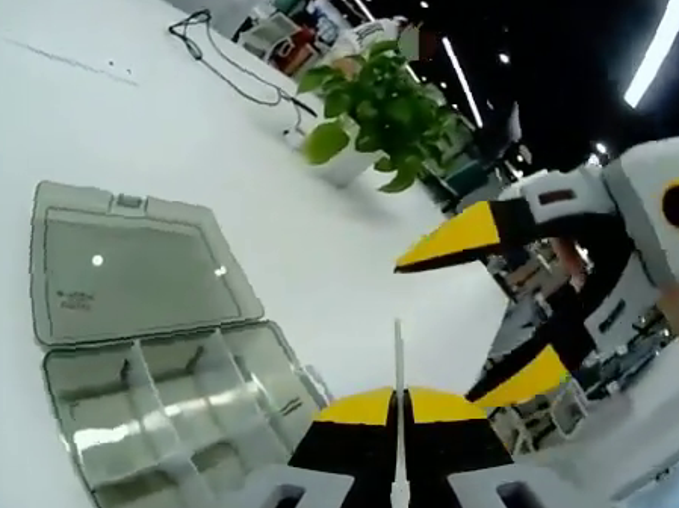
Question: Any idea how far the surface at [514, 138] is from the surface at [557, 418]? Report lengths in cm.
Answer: Approximately 219.1 cm.

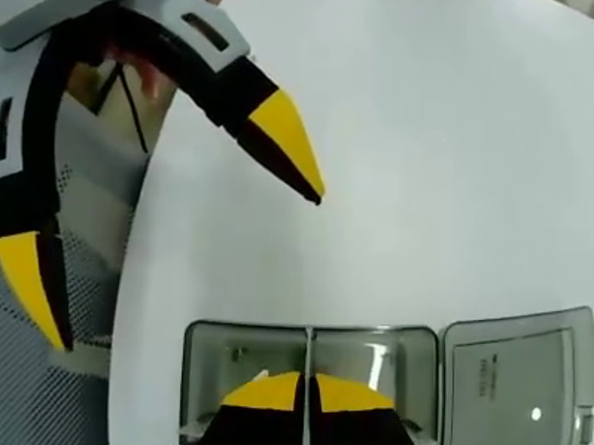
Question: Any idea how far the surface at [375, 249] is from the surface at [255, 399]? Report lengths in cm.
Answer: Approximately 12.8 cm.

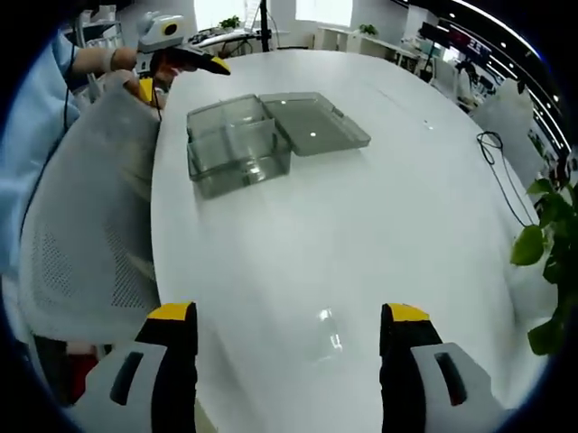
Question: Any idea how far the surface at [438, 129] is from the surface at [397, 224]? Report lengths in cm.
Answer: Approximately 37.6 cm.

